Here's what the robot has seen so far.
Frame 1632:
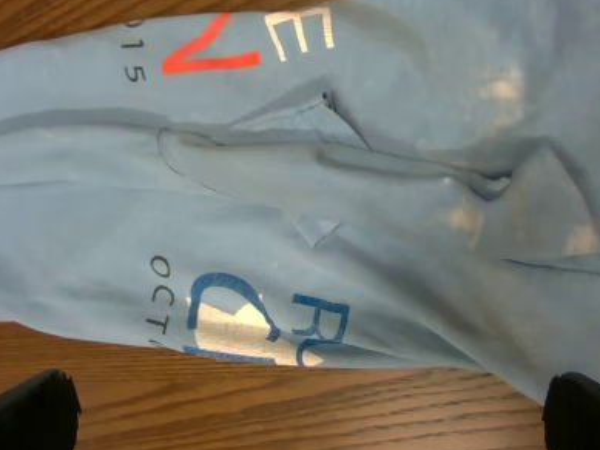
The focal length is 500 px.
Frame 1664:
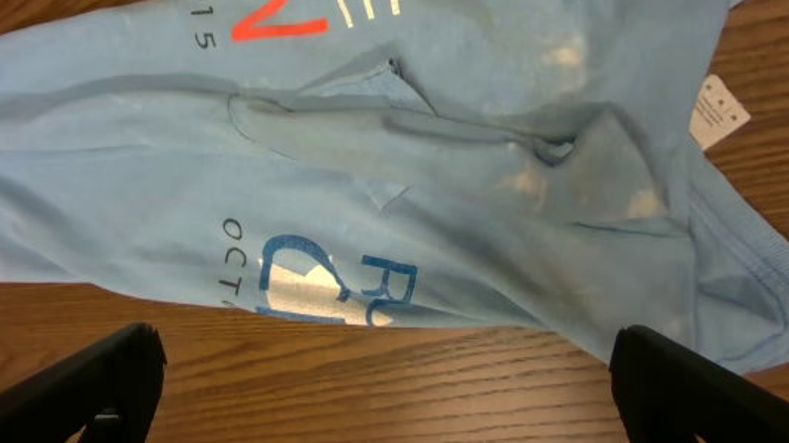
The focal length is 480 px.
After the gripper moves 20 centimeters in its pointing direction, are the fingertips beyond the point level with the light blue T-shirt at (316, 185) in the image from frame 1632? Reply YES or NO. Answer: YES
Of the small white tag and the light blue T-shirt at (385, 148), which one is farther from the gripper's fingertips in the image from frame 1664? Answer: the small white tag
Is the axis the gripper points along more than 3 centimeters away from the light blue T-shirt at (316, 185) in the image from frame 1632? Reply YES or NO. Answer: NO
